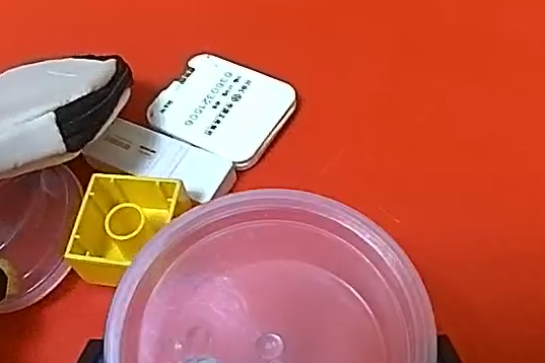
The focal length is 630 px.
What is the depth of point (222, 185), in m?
0.209
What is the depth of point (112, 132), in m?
0.226
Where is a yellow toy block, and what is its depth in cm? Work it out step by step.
Location: (125, 211)
Endpoints: (71, 266), (153, 178)
Size in pixels = √((153 − 71)² + (266 − 178)²) = 120 px
Physical size ≈ 3.8 cm
Distance = focal length × physical size ÷ size in pixels = 630 × 3.8 ÷ 120 = 19.9 cm
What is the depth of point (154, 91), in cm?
24.5
